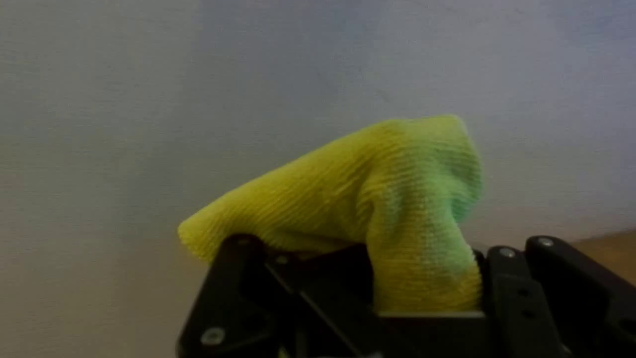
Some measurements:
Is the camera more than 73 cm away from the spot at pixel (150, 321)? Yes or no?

no

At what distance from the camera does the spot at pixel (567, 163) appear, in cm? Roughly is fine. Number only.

30

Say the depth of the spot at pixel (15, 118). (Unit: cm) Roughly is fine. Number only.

29

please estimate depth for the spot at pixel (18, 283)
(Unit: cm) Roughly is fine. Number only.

34

